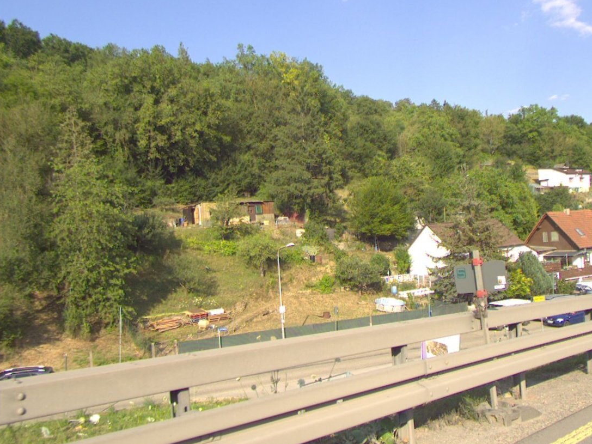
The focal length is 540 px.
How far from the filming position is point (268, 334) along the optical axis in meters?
36.4

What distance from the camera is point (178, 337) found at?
37.3m

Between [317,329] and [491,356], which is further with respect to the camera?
[317,329]

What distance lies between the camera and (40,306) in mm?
38877

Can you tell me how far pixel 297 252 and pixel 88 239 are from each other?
1040 inches

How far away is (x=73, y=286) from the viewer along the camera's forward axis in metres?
35.0

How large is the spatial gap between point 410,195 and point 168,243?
38.5 m

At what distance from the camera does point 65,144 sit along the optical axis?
3992 cm

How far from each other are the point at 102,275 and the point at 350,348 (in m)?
17.8

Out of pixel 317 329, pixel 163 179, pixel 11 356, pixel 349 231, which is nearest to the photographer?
pixel 11 356

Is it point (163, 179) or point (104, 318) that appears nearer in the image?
point (104, 318)

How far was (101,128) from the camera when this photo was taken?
206ft

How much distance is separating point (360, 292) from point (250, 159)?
30036 mm

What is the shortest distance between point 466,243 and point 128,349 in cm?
3008

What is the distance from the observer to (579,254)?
66.4 meters

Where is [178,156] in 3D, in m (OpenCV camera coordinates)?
(-14.59, -7.86, 66.70)

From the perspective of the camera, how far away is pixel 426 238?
2368 inches

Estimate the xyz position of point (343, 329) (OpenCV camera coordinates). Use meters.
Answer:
(3.41, 7.55, 39.18)

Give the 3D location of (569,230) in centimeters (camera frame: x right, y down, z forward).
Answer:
(3297, 101, 6659)

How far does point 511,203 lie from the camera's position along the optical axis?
73.8 m

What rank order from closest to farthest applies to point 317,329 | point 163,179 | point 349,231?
point 317,329 → point 349,231 → point 163,179

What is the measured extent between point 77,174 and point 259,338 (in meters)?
16.5

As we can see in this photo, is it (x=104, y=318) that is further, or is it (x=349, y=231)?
(x=349, y=231)
